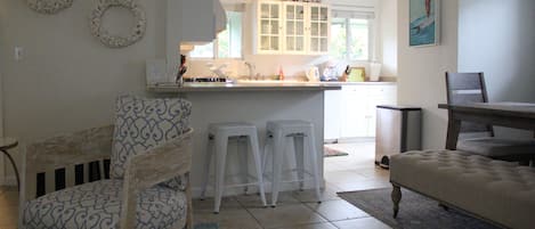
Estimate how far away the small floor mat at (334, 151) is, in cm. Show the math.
Endpoints: (323, 153), (348, 153)
Actual size ≈ 30.1 cm
Apparent size = 348 − 323 = 25 px
Focal length ≈ 480 px
Distance from the camera = focal length × actual size ÷ apparent size = 480 × 30.1 ÷ 25 = 577.9 cm
